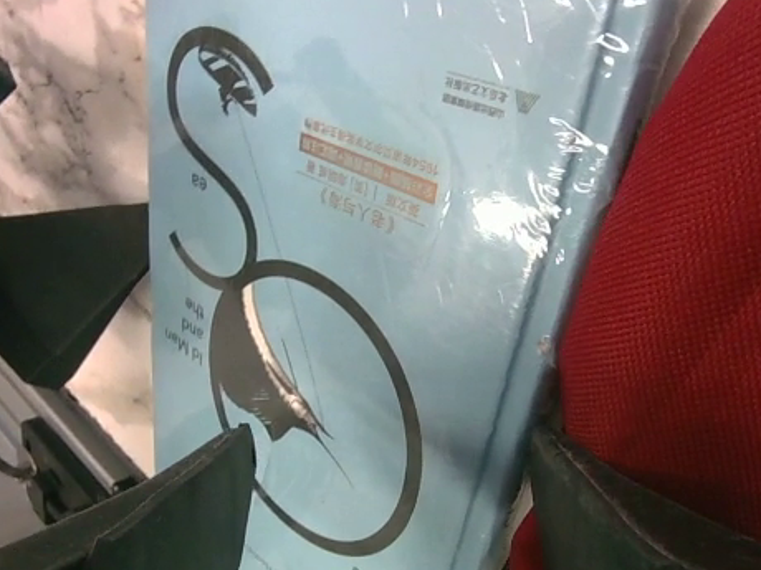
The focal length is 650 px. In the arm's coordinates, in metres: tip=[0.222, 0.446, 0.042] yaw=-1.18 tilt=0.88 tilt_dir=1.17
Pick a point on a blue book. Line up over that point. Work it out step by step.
Blue book: pixel (389, 147)
Going straight down, the gripper lands at: (429, 426)
Error right in the image ~ -0.007 m
Error up in the image ~ 0.065 m
Image right, in the arm's axes = (cos(yaw), sin(yaw)) = (cos(-1.18), sin(-1.18)) = (0.381, -0.925)
Image up, in the arm's axes = (-sin(yaw), cos(yaw)) = (0.925, 0.381)
Move = error right * image right + error up * image up = -0.007 * (0.381, -0.925) + 0.065 * (0.925, 0.381) = (0.057, 0.031) m
Target = tip + move = (0.222, 0.446) + (0.057, 0.031) = (0.279, 0.477) m
Distance to move = sqrt(0.057**2 + 0.031**2) = 0.065 m
Lined up already (within 0.02 m)? 0.065 >= 0.02, so no
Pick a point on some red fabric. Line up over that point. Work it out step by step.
Red fabric: pixel (750, 347)
Going straight down, the gripper lands at: (429, 426)
Error right in the image ~ 0.071 m
Error up in the image ~ 0.033 m
Image right, in the arm's axes = (cos(yaw), sin(yaw)) = (cos(-1.18), sin(-1.18)) = (0.381, -0.925)
Image up, in the arm's axes = (-sin(yaw), cos(yaw)) = (0.925, 0.381)
Move = error right * image right + error up * image up = 0.071 * (0.381, -0.925) + 0.033 * (0.925, 0.381) = (0.058, -0.053) m
Target = tip + move = (0.222, 0.446) + (0.058, -0.053) = (0.280, 0.393) m
Distance to move = sqrt(0.058**2 + (-0.053)**2) = 0.079 m
Lined up already (within 0.02 m)? 0.079 >= 0.02, so no
